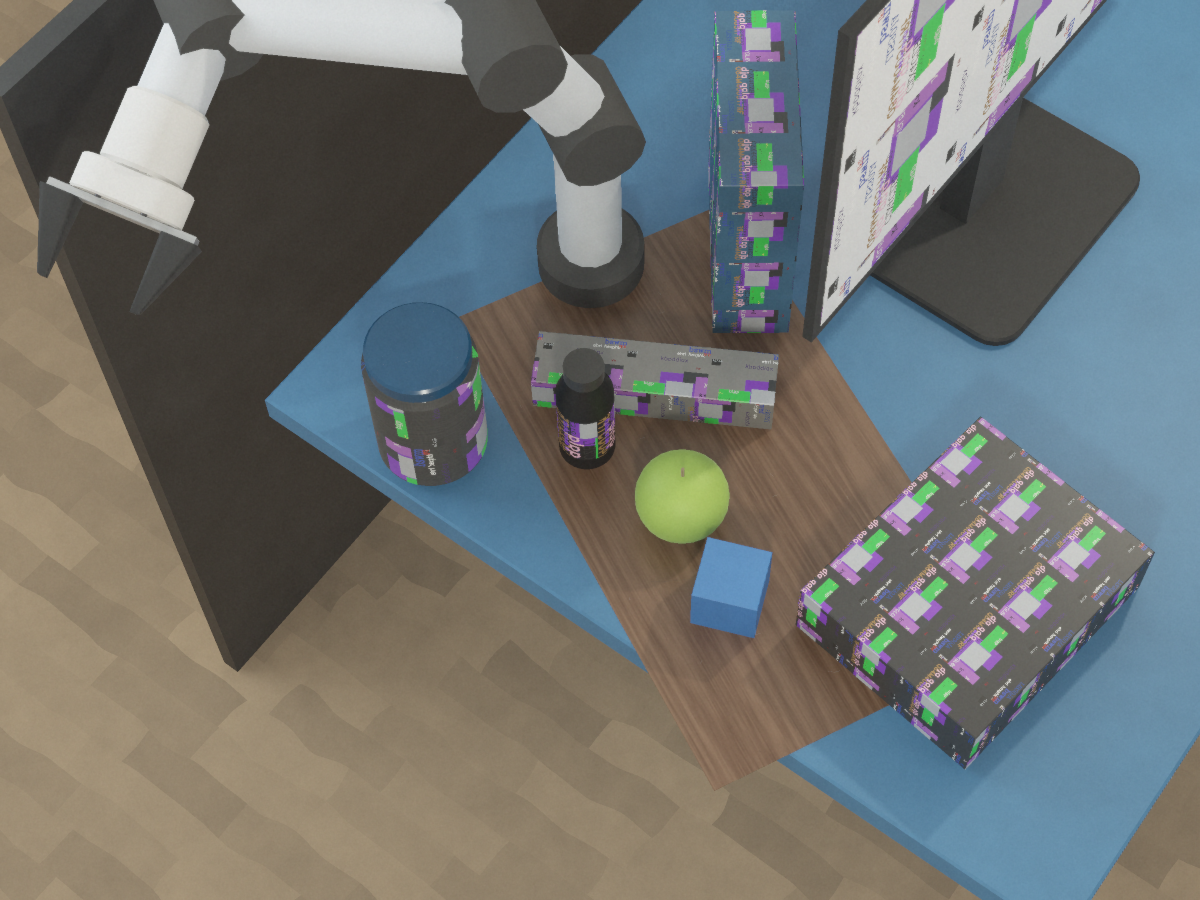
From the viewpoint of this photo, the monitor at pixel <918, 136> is 1.48 m away.
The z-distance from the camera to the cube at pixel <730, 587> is 1.56 m.
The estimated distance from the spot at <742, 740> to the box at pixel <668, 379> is 0.28 m.
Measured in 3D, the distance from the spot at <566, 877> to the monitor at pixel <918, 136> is 1.10 m.
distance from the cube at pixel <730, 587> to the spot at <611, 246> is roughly 0.30 m
